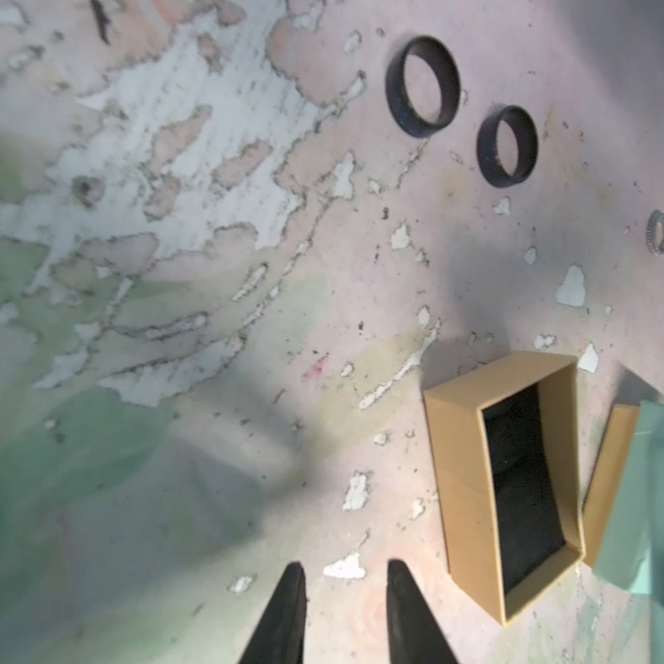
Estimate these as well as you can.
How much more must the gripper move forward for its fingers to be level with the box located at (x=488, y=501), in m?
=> 0.021 m.
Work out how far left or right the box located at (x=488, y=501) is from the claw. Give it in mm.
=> Right by 44 mm.
